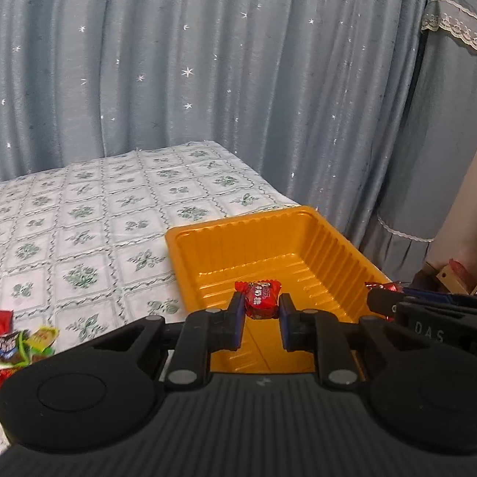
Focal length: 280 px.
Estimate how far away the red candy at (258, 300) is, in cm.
14.0
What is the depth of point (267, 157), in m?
1.011
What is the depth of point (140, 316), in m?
0.285
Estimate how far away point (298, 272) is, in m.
0.378
